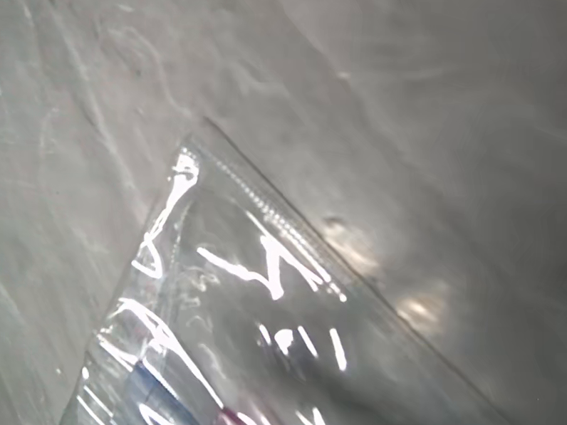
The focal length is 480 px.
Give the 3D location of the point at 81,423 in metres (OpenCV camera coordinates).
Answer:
(-0.074, 0.072, 0.164)

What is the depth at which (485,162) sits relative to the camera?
0.237 ft

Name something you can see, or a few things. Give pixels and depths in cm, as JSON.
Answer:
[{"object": "glossy pouch", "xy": [248, 327], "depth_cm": 10.5}]

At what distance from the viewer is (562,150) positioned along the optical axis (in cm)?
6.7

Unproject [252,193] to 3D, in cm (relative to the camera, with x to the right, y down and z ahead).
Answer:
(-0.7, -0.3, 9.6)

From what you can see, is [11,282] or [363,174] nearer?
[363,174]

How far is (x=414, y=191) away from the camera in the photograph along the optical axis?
3.09 inches

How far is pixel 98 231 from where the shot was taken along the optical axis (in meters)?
0.129

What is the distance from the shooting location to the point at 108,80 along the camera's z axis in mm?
111

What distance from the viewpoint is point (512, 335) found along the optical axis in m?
0.076

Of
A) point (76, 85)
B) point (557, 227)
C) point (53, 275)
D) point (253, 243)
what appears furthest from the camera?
point (53, 275)

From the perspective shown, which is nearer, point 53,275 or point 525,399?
point 525,399

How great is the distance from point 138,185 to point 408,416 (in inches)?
2.95

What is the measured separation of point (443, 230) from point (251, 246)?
38 millimetres

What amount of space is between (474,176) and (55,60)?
10.5 cm

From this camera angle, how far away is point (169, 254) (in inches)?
4.51

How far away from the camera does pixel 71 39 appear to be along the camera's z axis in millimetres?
115

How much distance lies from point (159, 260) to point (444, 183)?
7.0cm
